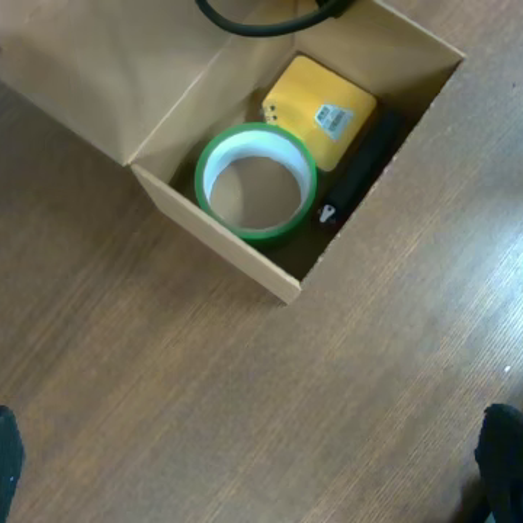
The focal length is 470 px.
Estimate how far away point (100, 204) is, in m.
0.40
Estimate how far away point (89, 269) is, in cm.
38.7
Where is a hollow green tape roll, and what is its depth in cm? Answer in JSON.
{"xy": [252, 140], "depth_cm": 37.3}
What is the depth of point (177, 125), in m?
0.33
